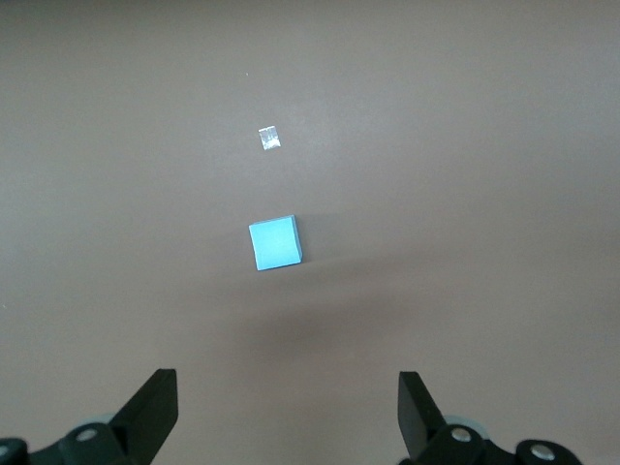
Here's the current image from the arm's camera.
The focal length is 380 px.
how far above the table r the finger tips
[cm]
39.5
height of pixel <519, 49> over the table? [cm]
0.0
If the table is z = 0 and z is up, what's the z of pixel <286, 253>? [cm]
4.5
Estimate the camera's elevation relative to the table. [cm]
54.9
